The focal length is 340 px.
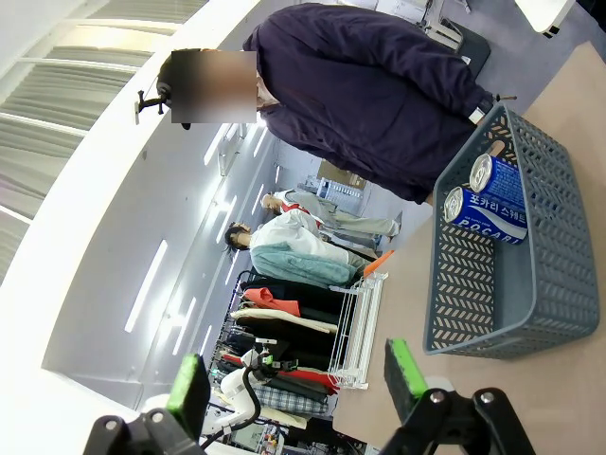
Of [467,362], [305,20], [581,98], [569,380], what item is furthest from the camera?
[305,20]

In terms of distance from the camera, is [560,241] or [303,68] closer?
[560,241]

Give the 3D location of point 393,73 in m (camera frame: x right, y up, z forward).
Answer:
(0.191, 0.342, 0.659)

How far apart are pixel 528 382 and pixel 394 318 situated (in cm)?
58.8

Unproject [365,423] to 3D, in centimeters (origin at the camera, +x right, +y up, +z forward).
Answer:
(16.9, -51.4, 82.6)

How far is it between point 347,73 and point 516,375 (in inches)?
25.41

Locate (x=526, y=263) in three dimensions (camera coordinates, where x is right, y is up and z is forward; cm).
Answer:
(33.7, -4.3, 44.0)

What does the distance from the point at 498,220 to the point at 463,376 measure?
0.884 feet

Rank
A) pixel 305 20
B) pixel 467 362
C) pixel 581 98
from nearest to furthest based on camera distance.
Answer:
pixel 581 98, pixel 467 362, pixel 305 20

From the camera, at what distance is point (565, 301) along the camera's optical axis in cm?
28.1

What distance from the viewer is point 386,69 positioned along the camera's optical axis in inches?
25.82

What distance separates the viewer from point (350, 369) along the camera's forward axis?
109.7cm

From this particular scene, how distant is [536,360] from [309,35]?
0.721 metres

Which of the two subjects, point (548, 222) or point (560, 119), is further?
point (560, 119)

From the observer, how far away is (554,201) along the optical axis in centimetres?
32.7

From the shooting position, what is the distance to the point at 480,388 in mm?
448

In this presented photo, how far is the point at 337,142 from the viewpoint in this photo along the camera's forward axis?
2.632ft

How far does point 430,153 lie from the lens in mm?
722

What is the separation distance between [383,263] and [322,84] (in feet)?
2.357

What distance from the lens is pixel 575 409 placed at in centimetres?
25.4

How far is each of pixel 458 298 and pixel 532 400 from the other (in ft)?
0.659

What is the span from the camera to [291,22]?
25.75 inches

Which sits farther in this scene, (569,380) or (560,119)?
(560,119)
